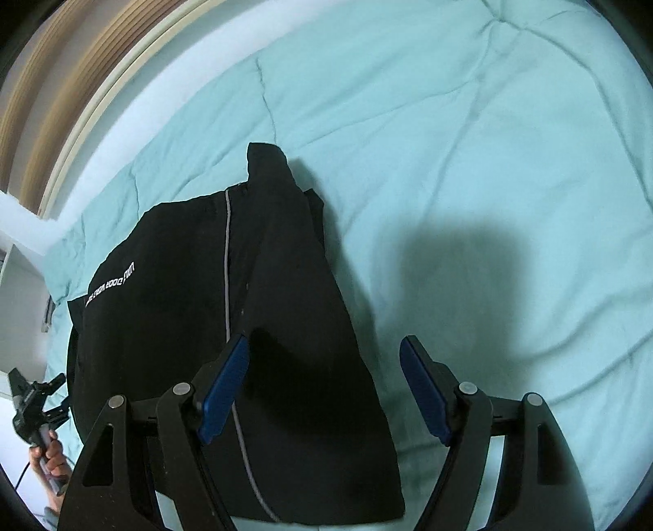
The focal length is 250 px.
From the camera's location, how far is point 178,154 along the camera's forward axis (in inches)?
13.91

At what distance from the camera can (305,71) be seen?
274 mm

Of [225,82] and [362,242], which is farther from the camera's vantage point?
[225,82]

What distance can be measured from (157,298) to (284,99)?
0.298 metres

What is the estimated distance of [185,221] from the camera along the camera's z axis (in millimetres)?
199

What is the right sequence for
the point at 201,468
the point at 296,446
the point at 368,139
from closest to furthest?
the point at 201,468 → the point at 296,446 → the point at 368,139

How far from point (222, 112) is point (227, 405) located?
424mm

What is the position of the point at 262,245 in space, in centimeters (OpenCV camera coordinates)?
(-4.5, -1.9, 16.6)

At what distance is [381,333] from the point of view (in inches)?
6.35

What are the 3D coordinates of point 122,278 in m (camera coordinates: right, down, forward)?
(-0.191, 0.005, 0.174)

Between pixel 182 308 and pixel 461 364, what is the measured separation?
0.194 meters

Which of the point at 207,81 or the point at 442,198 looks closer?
the point at 442,198

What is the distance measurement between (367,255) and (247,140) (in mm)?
247

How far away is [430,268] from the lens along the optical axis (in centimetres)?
15.6

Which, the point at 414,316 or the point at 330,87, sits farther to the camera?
the point at 330,87

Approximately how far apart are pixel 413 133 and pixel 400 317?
0.159 meters

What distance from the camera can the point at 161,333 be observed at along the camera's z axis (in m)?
0.151

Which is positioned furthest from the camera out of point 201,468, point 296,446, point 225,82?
point 225,82

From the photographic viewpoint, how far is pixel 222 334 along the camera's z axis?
0.155 metres

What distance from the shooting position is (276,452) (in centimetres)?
10.8

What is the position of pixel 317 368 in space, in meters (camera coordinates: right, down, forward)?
(-0.006, 0.050, 0.126)

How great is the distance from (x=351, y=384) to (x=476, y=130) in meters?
0.213

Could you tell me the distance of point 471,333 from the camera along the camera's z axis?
132 millimetres
